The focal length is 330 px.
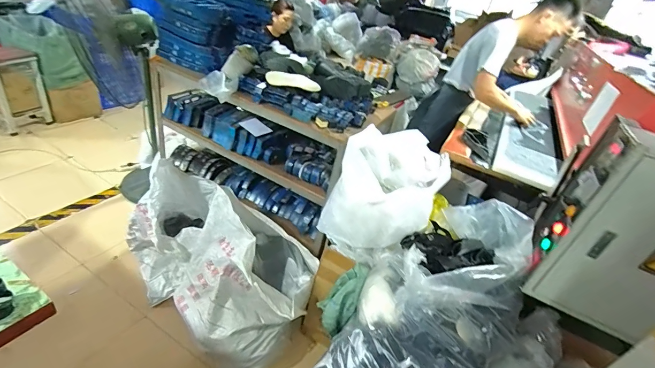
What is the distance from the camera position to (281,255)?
161.0cm

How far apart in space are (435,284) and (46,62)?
2.74 m

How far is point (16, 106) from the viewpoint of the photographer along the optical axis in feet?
6.96

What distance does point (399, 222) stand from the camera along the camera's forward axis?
116.7 centimetres

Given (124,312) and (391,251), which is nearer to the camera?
(391,251)

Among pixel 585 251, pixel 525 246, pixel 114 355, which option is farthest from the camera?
pixel 114 355

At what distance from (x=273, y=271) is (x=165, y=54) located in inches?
47.28

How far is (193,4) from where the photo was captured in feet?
4.88

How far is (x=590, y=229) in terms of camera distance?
0.81 m

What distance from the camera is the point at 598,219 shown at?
2.602 ft

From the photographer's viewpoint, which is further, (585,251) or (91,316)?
(91,316)

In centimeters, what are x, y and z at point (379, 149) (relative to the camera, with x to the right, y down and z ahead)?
(20.8, -13.8, 132.5)

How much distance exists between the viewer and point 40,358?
4.332ft

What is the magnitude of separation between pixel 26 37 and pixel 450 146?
263.7cm

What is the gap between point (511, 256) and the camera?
0.97 meters

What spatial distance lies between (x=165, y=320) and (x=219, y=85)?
1120 mm

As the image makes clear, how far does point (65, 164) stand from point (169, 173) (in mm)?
1220

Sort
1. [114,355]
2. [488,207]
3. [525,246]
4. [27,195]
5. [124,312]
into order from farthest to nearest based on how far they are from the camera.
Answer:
1. [27,195]
2. [124,312]
3. [114,355]
4. [488,207]
5. [525,246]

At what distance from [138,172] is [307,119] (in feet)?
5.03

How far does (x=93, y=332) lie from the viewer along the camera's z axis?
4.763ft

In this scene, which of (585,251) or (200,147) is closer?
(585,251)

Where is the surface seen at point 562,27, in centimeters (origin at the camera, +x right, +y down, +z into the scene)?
(106.5, -71.0, 150.7)

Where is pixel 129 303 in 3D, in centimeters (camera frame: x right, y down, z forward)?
(-94.4, 57.0, 158.1)
